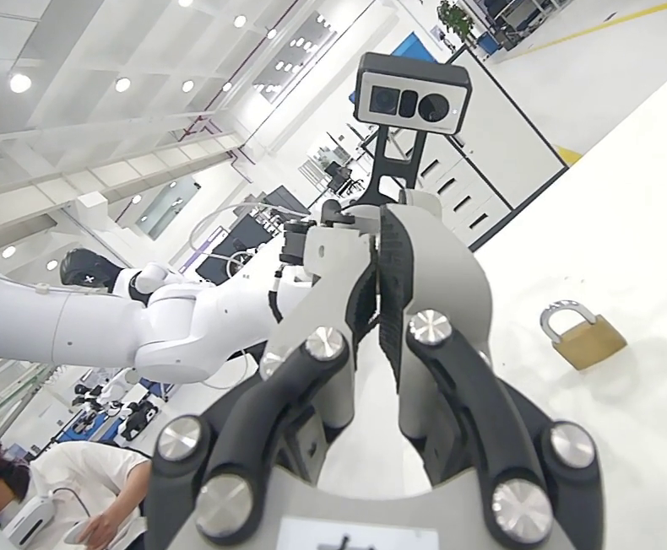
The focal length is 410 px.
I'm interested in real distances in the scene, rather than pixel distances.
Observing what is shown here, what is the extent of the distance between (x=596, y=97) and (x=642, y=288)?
122.21 inches

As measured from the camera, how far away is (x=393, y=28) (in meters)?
5.57

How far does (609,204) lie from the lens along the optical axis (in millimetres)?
421

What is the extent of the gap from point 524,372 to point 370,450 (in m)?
0.22

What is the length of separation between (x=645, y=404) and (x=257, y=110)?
6.48 m

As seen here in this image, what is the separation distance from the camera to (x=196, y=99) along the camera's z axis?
6.02 m

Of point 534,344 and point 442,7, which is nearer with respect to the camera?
point 534,344

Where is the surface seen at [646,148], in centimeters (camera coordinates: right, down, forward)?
(36.5, -14.6, 42.5)

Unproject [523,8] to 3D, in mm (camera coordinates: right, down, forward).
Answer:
(2770, -3886, 5237)

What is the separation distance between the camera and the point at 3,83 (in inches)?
136.21

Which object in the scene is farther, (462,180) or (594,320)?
(462,180)

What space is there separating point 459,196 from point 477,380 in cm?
267.9

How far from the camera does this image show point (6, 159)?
4.13 metres

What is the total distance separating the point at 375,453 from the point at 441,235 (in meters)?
0.43

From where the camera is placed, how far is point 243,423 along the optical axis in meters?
0.07

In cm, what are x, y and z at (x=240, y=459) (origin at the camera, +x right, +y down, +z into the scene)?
(-1.5, 2.9, 6.8)

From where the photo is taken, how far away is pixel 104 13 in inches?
145.85

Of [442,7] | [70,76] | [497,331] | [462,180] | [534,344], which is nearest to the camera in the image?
[534,344]

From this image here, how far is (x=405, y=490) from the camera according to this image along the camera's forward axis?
391mm

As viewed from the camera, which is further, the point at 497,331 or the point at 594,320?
the point at 497,331

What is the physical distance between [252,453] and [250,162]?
6.13 m

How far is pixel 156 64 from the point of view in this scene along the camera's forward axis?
487.9 centimetres

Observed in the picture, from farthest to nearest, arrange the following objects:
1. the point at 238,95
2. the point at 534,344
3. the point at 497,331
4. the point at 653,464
the point at 238,95 → the point at 497,331 → the point at 534,344 → the point at 653,464
